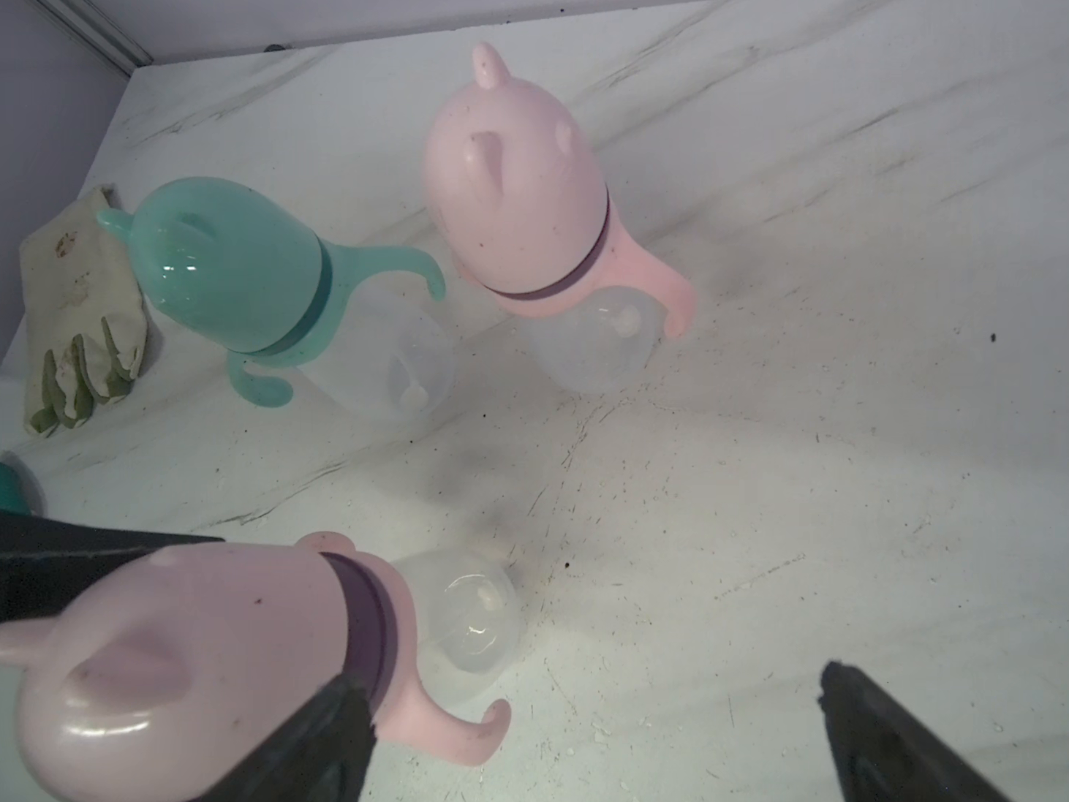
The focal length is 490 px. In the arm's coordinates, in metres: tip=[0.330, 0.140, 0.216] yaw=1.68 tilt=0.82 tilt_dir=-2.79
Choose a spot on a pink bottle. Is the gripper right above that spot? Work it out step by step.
Pink bottle: at (523, 212)
Going straight down, the gripper lands at: (680, 631)
Error right in the picture ~ -0.033 m
Error up in the picture ~ 0.134 m
Picture right, in the arm's axes = (cos(yaw), sin(yaw)) = (cos(1.68), sin(1.68)) = (-0.109, 0.994)
Picture up, in the arm's axes = (-sin(yaw), cos(yaw)) = (-0.994, -0.109)
Move = error right * picture right + error up * picture up = -0.033 * (-0.109, 0.994) + 0.134 * (-0.994, -0.109) = (-0.130, -0.047) m
New position = tip + move = (0.330, 0.140) + (-0.130, -0.047) = (0.200, 0.093) m
Distance to move = sqrt((-0.130)**2 + (-0.047)**2) = 0.138 m
Lined up (within 0.02 m)? 0.138 >= 0.02, so no
